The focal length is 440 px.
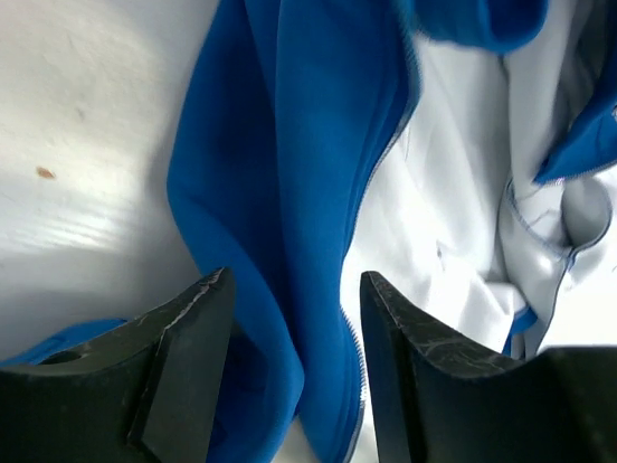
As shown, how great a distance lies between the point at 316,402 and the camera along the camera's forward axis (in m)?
0.244

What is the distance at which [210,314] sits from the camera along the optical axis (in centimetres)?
11.7

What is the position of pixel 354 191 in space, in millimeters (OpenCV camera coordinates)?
(20, -17, 189)

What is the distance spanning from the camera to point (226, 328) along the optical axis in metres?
0.138

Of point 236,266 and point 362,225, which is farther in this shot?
point 362,225

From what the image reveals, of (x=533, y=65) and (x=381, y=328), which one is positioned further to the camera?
(x=533, y=65)

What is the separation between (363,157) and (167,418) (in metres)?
0.126

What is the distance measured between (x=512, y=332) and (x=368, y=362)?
1.128ft

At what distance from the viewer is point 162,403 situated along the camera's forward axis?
0.270 ft

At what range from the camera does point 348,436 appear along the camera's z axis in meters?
0.259

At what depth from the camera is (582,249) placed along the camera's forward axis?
36.6cm

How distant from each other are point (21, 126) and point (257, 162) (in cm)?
10.2

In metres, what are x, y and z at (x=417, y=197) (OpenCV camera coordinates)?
(0.069, -0.021, 0.276)

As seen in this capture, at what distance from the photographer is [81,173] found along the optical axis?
0.197 metres

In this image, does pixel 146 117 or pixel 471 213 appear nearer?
pixel 146 117

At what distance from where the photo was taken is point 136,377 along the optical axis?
0.072 m

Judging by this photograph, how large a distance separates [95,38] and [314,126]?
4.00 inches

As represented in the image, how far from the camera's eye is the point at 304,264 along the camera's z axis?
0.202m

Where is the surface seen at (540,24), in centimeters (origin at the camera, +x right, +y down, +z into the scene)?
(11.3, -10.1, 21.0)

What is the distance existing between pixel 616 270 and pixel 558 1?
0.259m

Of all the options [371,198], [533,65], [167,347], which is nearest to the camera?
[167,347]

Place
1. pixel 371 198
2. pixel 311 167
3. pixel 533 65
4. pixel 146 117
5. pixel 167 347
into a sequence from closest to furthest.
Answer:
pixel 167 347
pixel 311 167
pixel 146 117
pixel 371 198
pixel 533 65

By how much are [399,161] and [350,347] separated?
4.31 inches
